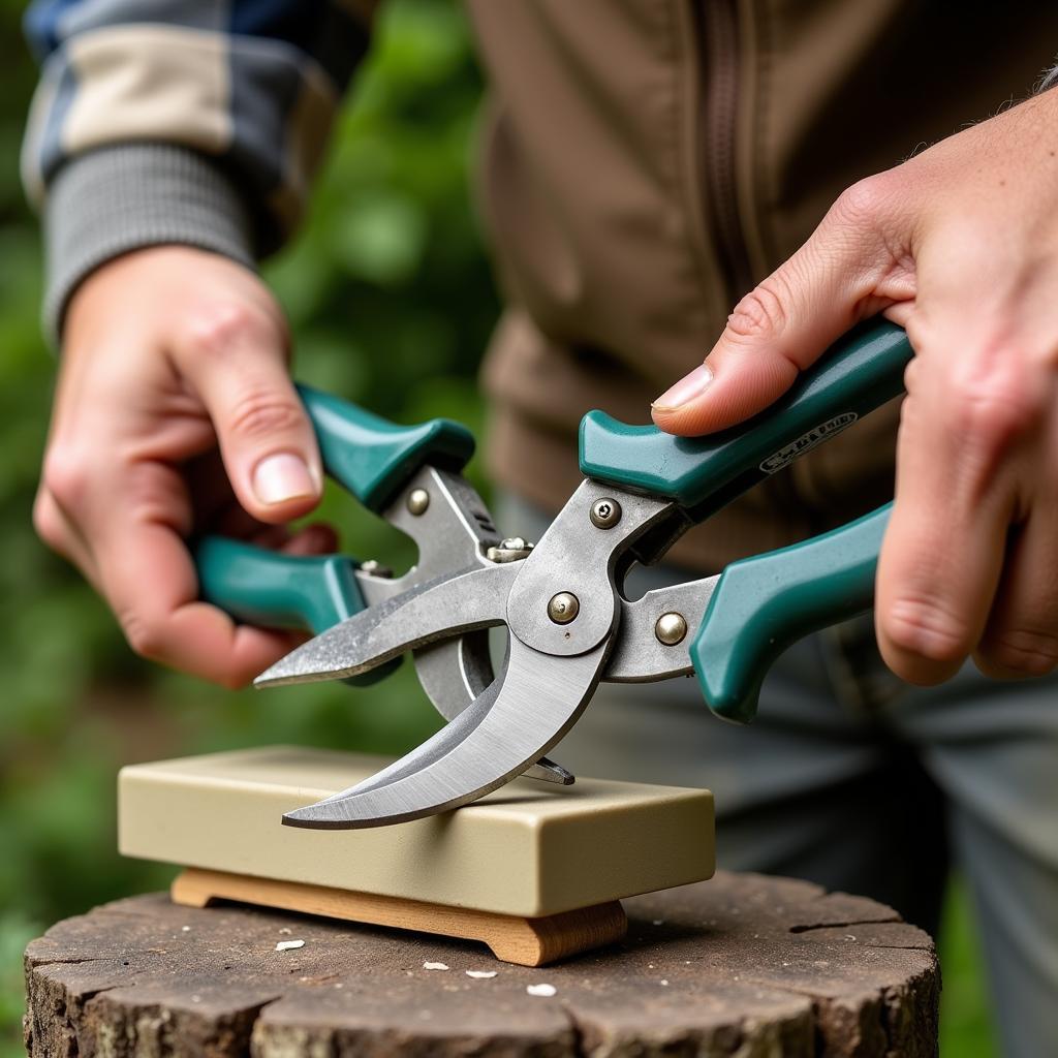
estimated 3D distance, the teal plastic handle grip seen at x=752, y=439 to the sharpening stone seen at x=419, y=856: 7 in
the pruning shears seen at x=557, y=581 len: 8 in
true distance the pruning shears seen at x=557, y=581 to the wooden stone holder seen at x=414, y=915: 5 in
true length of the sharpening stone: 7 in
